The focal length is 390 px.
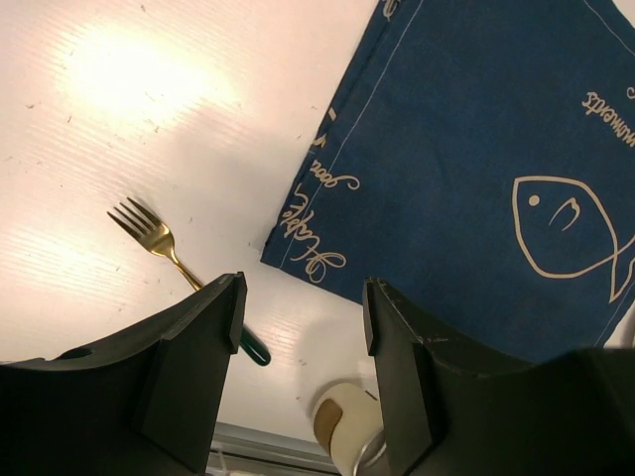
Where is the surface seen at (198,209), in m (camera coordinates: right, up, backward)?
(-0.095, 0.026, -0.312)

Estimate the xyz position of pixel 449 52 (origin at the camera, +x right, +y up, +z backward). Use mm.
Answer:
(115, 164, -335)

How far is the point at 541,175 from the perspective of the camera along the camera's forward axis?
396mm

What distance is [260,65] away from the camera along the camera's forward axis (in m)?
0.296

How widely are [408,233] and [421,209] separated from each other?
2.5 centimetres

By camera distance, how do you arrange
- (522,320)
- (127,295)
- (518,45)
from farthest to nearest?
(522,320), (518,45), (127,295)

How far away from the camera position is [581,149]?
403 millimetres

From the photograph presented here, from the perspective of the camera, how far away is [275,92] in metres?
0.304

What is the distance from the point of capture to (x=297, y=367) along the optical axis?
37.8 centimetres

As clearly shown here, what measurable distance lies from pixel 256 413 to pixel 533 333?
328 mm

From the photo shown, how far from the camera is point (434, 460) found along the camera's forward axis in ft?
0.240

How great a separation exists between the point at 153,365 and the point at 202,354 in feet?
0.104

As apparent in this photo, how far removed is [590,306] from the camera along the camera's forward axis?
47.2cm

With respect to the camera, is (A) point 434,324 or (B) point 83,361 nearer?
(B) point 83,361

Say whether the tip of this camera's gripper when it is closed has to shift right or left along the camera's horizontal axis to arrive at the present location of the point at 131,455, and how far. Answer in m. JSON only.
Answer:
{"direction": "left", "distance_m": 0.029}

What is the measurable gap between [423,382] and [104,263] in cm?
29.6

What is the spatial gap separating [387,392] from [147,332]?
67mm

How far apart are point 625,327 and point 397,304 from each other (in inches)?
21.83

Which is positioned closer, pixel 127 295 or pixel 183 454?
pixel 183 454

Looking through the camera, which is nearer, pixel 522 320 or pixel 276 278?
pixel 276 278

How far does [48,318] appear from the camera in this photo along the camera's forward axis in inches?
11.88

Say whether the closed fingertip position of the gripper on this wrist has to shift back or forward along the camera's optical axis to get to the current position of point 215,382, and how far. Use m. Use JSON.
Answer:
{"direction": "back", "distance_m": 0.028}

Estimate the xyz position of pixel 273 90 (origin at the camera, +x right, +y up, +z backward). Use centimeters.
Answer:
(-3.4, 11.8, -30.3)

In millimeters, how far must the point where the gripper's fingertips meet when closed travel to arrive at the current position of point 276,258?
183

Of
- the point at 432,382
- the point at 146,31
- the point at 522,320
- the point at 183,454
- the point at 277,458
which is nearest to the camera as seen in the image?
the point at 432,382

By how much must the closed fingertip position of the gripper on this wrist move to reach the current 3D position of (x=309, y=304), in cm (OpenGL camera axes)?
(-0.2, -4.2, -21.4)

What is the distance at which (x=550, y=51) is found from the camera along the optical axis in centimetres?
36.2
